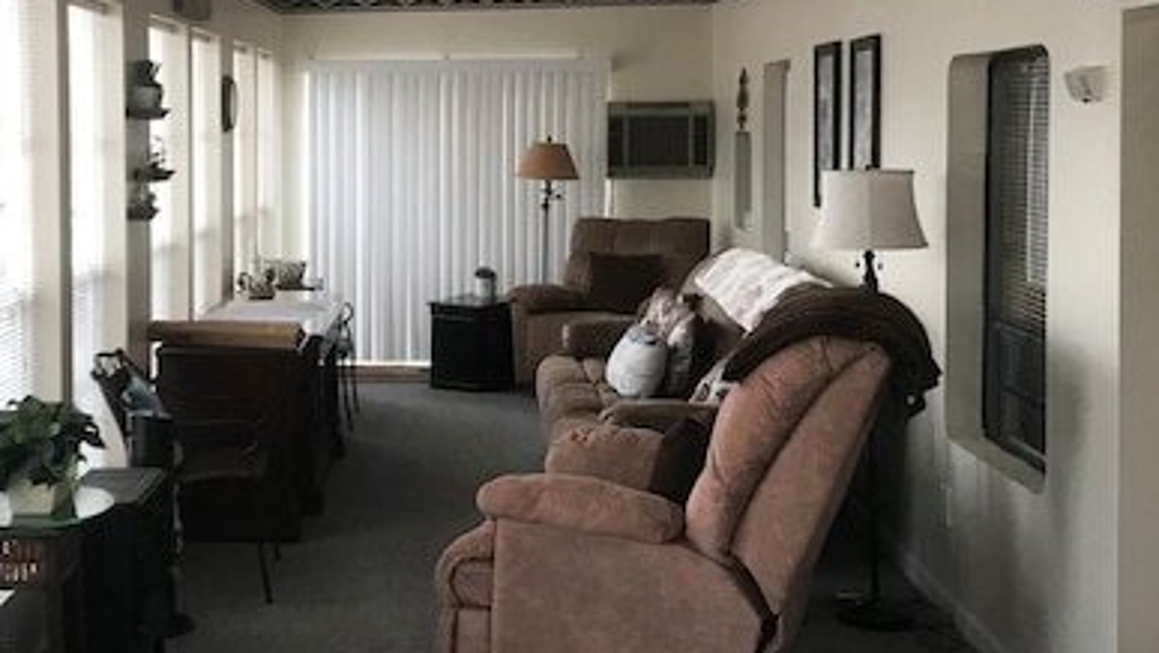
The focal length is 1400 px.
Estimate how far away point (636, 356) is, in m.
5.834
